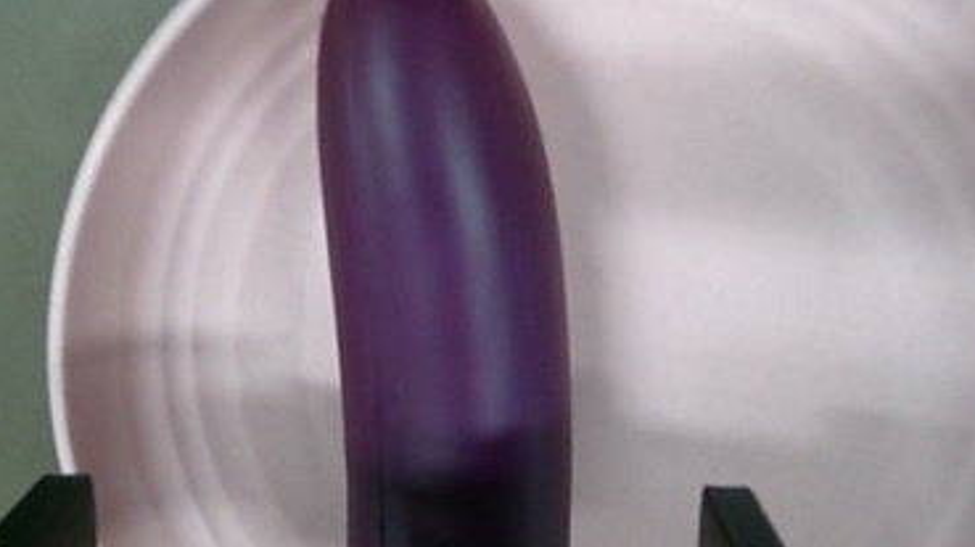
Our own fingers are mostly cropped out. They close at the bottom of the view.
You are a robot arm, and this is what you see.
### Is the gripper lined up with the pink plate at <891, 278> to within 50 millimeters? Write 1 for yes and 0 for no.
0

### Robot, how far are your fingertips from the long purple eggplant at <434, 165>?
~6.2 centimeters

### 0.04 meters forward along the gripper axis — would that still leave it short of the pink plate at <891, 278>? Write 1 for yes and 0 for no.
0

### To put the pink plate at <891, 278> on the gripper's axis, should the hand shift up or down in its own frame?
up

